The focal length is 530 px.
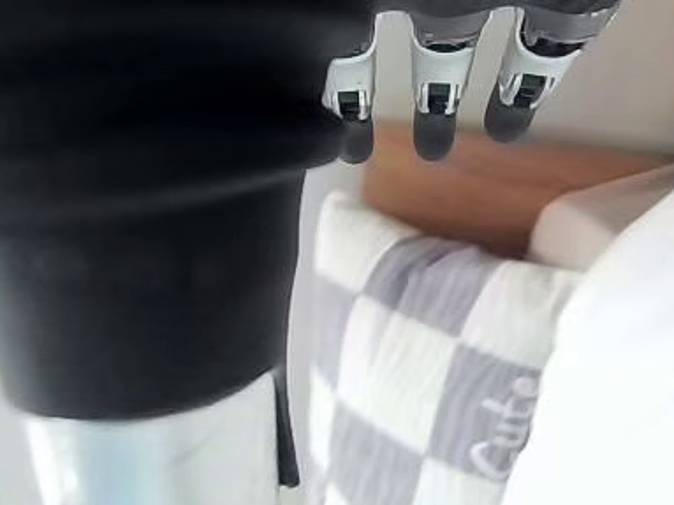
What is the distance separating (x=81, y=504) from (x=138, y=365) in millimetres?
21

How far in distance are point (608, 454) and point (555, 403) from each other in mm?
77

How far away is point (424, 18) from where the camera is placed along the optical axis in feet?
0.348

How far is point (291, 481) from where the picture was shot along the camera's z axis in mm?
90

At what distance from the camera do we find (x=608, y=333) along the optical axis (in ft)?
1.199

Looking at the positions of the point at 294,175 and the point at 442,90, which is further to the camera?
the point at 442,90

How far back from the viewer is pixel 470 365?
56.2 centimetres

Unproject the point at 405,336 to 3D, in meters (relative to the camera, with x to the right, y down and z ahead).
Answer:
(0.080, 0.099, 0.614)

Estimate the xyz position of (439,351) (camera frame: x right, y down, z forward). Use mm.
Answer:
(114, 110, 584)

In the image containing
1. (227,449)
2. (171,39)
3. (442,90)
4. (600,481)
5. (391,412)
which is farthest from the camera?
(391,412)

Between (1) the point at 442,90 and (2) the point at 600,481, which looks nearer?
(1) the point at 442,90

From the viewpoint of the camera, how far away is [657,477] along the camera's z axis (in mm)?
289

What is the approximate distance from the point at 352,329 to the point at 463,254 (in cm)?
16.7

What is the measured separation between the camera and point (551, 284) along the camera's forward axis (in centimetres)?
52.3

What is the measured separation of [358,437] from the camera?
688mm

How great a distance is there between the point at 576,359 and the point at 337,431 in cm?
41.5

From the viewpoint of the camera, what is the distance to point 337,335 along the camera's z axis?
2.277ft

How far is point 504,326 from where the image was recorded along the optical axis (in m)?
0.539

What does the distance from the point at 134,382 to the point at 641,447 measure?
1.108 feet

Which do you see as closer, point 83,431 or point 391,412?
point 83,431

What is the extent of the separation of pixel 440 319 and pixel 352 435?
8.78 inches

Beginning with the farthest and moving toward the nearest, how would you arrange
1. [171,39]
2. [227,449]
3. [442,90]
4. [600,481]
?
[600,481], [442,90], [227,449], [171,39]

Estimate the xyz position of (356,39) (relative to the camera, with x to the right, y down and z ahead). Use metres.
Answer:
(0.002, -0.023, 0.060)
